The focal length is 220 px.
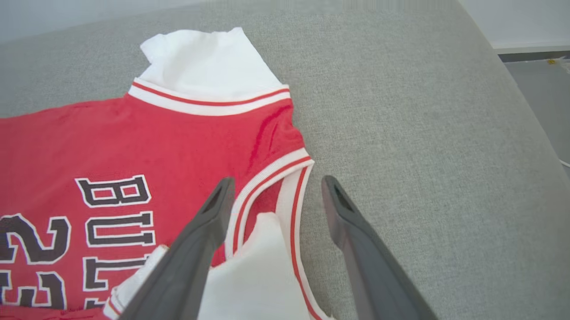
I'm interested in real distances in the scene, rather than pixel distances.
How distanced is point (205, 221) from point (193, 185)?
0.12m

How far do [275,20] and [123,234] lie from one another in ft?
0.91

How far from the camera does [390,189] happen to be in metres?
0.19

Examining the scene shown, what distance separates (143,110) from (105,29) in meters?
0.18

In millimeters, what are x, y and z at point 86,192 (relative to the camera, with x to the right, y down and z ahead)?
(-178, 15, 187)

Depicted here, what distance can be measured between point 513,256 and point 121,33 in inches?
18.95

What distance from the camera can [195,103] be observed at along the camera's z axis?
207mm

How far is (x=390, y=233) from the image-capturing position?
0.18m

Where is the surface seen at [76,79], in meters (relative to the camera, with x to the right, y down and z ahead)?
(-0.241, -0.110, 0.238)

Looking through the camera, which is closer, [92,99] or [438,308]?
[438,308]

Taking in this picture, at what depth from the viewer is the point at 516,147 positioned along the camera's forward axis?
204 millimetres

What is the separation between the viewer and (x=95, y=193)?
0.19 meters

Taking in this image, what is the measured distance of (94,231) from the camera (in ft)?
0.58

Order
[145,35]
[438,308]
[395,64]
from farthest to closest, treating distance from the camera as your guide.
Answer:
[145,35], [395,64], [438,308]

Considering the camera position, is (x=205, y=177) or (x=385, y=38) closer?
(x=205, y=177)

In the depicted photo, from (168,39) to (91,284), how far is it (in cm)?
23.3

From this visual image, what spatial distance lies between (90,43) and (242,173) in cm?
28.2

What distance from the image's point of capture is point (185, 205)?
0.18m

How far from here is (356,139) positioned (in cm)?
20.2

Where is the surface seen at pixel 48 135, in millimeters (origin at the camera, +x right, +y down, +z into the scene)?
(-245, -42, 212)

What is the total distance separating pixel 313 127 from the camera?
204 millimetres

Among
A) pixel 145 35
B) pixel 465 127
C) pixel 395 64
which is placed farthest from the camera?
pixel 145 35

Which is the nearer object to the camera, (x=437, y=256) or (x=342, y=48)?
(x=437, y=256)
